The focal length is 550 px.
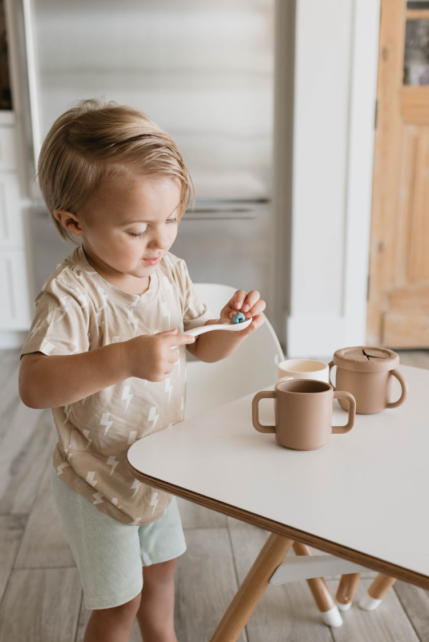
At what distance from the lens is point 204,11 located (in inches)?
99.4

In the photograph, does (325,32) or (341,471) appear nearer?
(341,471)

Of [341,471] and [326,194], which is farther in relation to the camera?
[326,194]

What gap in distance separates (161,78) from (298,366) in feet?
7.22

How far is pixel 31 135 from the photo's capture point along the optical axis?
2.59 meters

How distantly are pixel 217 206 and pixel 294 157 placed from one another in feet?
1.47

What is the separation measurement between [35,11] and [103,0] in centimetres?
31

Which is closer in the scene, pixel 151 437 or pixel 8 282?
pixel 151 437

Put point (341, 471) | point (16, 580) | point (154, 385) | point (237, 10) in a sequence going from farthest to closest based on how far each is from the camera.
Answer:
1. point (237, 10)
2. point (16, 580)
3. point (154, 385)
4. point (341, 471)

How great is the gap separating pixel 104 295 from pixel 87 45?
2.21m

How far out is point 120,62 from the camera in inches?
100

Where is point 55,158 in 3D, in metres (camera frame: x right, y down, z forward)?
(-0.20, -0.21, 0.69)

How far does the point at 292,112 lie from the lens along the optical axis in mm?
2705

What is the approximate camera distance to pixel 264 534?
139 centimetres

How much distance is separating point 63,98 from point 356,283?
66.8 inches

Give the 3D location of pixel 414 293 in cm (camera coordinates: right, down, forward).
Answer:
(105, -14, 285)

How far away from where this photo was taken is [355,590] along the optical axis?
115cm

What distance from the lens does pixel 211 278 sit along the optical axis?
2.83m

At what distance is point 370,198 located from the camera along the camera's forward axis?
277 cm

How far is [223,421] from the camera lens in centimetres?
68

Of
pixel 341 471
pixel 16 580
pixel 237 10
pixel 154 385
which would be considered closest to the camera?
pixel 341 471

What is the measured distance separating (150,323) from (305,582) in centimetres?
78

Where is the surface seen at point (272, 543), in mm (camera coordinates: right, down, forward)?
(72, 277, 678)
